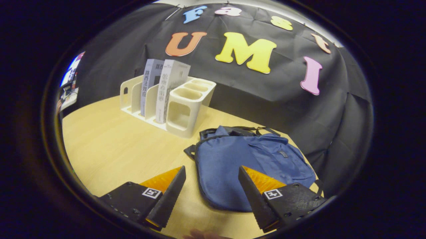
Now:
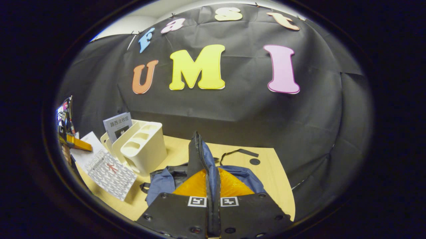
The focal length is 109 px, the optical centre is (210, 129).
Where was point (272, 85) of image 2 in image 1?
[303, 84]
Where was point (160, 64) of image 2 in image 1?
[209, 36]
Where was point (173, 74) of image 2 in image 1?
[223, 48]
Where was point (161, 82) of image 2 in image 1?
[206, 51]
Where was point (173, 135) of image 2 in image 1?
hidden
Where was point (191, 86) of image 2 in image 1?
[239, 63]
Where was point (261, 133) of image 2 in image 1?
[284, 117]
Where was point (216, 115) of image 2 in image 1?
[256, 93]
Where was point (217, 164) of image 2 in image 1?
[255, 132]
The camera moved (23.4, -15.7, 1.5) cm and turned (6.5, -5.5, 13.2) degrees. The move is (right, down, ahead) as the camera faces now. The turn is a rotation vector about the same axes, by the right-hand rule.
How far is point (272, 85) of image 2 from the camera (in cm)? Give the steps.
Same point in image 1: (303, 84)
Lens distortion: too large to triangulate
Estimated depth ≈ 38.5 cm
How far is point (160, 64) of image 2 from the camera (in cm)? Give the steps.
Same point in image 1: (209, 36)
Lens distortion: too large to triangulate
Estimated depth ≈ 57.2 cm
